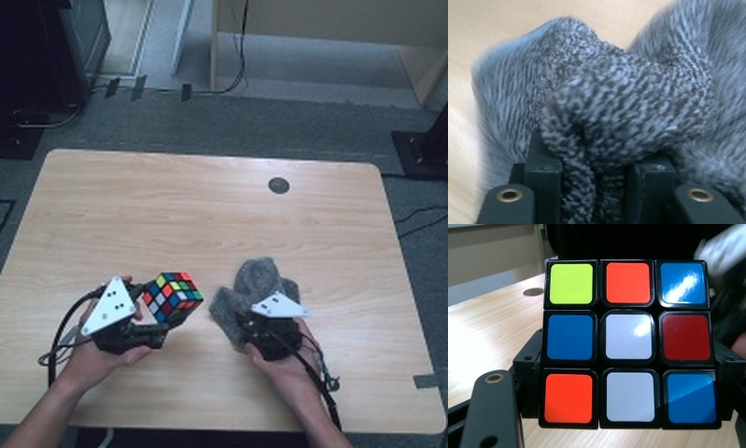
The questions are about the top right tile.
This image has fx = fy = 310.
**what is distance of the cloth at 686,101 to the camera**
0.083 meters

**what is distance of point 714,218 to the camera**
0.063 meters

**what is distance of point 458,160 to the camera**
0.130 meters

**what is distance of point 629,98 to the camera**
0.079 meters

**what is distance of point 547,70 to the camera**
0.096 meters

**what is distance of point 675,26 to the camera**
0.112 meters

